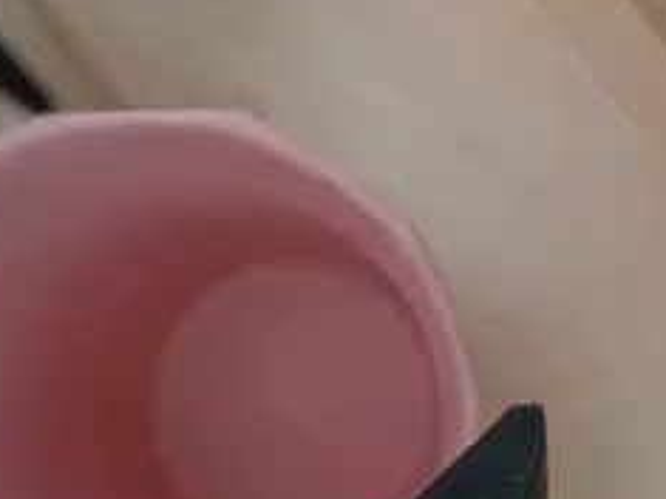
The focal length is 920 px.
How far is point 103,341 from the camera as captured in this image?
0.638 feet

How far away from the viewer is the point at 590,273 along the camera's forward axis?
0.211m

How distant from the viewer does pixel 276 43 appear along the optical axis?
231 millimetres

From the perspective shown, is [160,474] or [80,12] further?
[80,12]

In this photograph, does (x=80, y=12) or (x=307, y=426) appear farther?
(x=80, y=12)

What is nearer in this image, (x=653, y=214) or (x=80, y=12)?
(x=653, y=214)

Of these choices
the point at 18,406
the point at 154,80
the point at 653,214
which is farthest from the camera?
the point at 154,80

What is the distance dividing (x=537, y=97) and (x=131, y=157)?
11.0 centimetres

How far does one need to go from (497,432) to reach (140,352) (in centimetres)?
13.2

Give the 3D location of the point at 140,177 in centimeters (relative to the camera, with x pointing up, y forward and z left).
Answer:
(1.1, 15.3, 2.9)

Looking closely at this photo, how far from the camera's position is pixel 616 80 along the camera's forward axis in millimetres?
216

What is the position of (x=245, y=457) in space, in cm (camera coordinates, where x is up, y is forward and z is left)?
(-4.8, 21.9, 1.9)

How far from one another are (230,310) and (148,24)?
7.3cm

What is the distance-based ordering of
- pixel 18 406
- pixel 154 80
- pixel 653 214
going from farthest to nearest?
1. pixel 154 80
2. pixel 653 214
3. pixel 18 406

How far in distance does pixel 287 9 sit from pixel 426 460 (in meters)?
0.113

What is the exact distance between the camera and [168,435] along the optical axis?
222 mm

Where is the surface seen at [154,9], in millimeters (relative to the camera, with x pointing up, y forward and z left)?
(58, 238, 41)

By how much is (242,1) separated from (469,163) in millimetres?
68

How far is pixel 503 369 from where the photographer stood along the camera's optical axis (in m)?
0.212

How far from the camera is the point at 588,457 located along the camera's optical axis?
0.206 metres

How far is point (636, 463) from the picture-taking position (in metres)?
0.204

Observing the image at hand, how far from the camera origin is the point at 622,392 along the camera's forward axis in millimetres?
207

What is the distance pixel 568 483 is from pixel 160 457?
0.308ft
